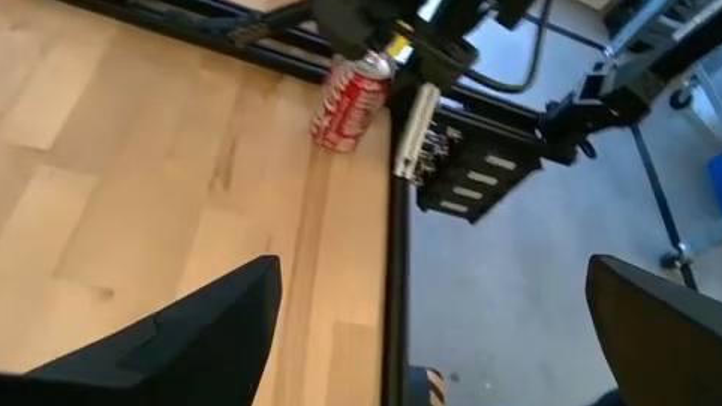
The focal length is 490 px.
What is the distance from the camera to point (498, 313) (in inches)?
59.74

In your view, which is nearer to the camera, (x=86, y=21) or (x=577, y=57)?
(x=86, y=21)

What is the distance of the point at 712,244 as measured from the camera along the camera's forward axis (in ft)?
6.048

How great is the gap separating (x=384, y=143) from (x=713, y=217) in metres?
2.341

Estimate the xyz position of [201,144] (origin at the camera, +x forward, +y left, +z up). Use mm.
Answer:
(506, 164, 61)

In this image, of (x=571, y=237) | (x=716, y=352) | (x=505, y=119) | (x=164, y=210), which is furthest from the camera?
(x=571, y=237)

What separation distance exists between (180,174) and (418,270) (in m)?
1.097

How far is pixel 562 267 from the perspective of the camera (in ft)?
5.647

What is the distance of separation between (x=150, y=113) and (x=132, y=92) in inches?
1.24

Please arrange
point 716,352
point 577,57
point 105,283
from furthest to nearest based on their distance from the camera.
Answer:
point 577,57
point 105,283
point 716,352

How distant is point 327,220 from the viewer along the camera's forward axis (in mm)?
512

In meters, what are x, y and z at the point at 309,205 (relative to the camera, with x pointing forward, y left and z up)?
(0.515, 0.054, -0.003)

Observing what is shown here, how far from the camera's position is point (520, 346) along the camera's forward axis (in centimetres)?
148.7

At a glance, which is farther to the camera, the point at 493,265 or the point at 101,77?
the point at 493,265

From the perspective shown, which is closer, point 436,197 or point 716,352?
point 716,352

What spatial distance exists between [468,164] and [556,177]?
1.430 meters

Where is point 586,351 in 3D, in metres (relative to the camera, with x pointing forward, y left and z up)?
(1.566, -0.742, -0.488)

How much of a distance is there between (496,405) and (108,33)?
129.6 centimetres

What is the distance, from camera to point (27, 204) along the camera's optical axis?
16.42 inches

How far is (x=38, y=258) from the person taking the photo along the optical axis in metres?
0.399

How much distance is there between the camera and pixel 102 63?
1.683 feet

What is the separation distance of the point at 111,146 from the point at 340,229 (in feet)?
0.773

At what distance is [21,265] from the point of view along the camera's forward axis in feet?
1.286
